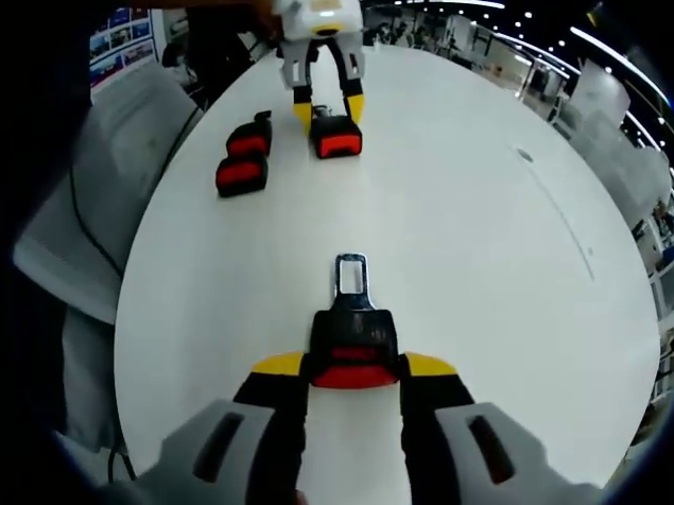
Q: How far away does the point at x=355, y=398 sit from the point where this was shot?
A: 118 millimeters
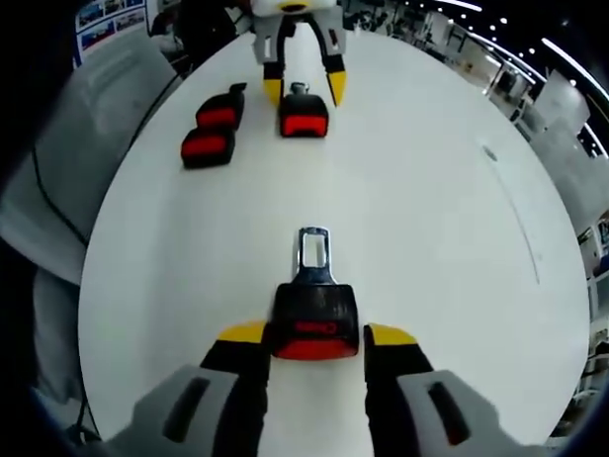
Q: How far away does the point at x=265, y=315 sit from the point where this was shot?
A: 130 millimeters
